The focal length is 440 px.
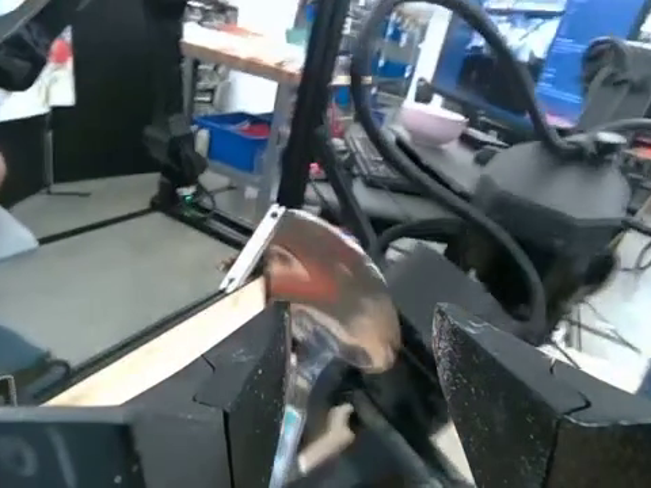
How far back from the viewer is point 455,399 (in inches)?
3.60

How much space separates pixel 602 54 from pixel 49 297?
2.107m

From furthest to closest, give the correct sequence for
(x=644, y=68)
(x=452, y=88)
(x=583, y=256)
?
1. (x=452, y=88)
2. (x=644, y=68)
3. (x=583, y=256)

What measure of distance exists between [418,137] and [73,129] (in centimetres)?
246.5

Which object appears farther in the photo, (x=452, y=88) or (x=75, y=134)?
(x=75, y=134)

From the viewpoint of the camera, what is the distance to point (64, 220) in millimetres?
2510

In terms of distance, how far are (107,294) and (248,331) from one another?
2134 millimetres

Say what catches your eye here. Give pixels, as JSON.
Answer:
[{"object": "metal spoon", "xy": [328, 305]}]

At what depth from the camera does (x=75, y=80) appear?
8.963ft

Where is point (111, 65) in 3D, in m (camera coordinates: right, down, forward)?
(-1.396, -1.165, 2.863)

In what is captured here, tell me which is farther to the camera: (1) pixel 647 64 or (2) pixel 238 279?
(2) pixel 238 279

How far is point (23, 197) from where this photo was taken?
2.667 meters

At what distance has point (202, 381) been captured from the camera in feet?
0.216

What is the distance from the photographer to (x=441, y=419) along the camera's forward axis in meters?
0.196

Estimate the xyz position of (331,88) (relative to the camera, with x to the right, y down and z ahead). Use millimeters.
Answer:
(9, -217, 618)

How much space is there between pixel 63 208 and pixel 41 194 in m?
0.243

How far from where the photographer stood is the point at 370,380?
20.2cm

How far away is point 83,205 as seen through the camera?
9.015ft
